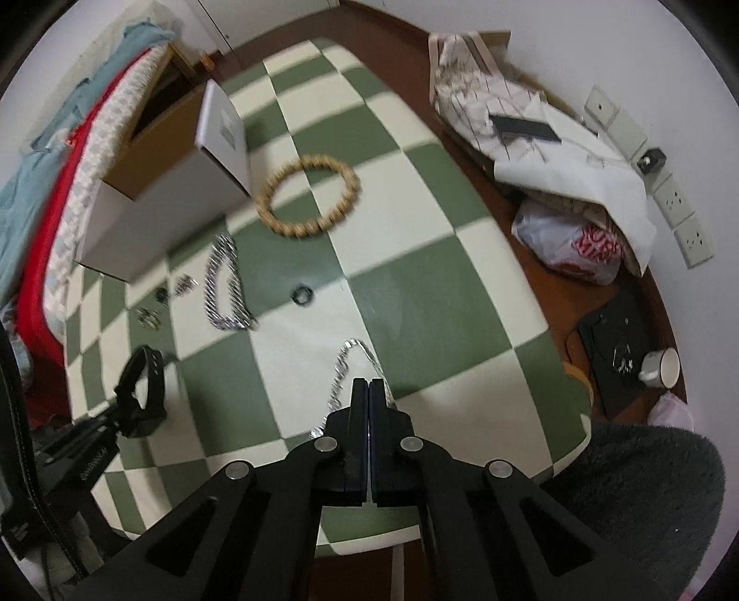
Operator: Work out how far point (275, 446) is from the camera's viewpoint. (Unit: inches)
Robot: Around 6.5 inches.
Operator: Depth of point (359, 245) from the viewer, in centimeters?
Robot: Point (359, 245) sits about 18.2 centimeters away.
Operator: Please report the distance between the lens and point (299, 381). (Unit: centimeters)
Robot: The camera is 17.1 centimeters from point (299, 381).
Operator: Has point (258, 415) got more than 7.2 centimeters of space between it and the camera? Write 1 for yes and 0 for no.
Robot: 1
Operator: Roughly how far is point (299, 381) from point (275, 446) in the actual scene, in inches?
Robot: Close to 1.9 inches.
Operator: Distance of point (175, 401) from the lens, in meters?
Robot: 0.187 meters from the camera.
